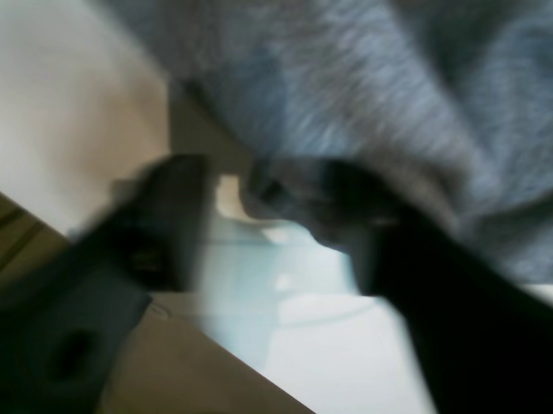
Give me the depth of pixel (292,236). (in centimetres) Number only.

16.9

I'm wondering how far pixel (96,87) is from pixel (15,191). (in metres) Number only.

0.085

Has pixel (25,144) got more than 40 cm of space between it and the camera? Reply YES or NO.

NO

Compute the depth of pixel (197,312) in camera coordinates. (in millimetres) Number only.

196

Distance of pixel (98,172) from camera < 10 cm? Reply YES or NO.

NO

